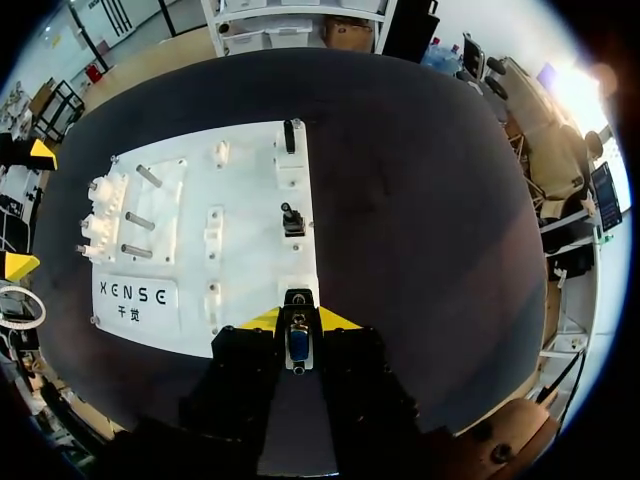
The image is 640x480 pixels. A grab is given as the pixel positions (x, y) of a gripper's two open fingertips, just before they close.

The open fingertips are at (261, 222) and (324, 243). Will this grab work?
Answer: Yes

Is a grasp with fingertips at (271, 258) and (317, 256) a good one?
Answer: No

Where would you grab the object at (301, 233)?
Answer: [[272, 226], [316, 224]]

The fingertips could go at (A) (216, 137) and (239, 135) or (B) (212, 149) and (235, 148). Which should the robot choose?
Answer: B

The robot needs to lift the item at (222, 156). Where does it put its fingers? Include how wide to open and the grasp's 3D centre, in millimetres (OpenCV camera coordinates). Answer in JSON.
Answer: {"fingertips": [[209, 154], [236, 152]], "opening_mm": 33, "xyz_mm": [-94, -88, 208]}

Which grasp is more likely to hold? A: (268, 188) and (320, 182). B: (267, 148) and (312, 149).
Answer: B

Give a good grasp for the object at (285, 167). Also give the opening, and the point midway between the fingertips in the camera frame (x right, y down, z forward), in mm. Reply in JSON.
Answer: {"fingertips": [[264, 155], [316, 146]], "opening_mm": 50, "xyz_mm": [-16, -78, 188]}

